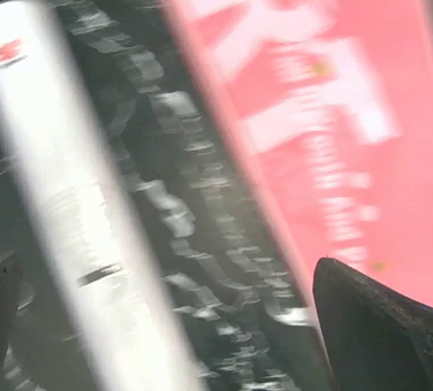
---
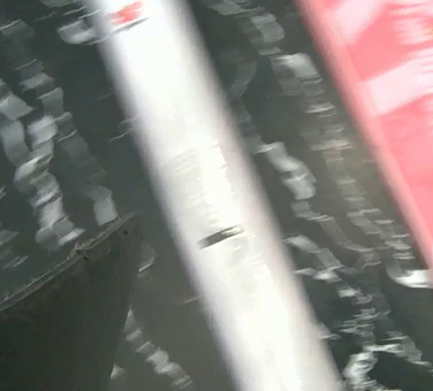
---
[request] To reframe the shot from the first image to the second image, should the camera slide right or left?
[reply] left
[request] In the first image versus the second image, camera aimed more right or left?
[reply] right
